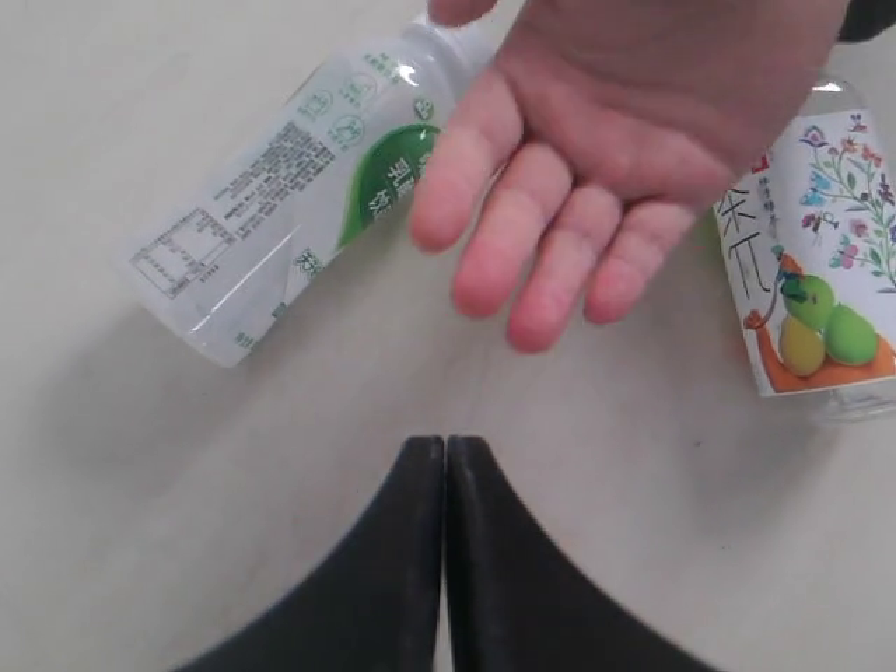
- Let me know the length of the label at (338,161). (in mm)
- 137 mm
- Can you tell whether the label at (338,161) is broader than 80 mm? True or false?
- False
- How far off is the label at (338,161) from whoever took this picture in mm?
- 267 mm
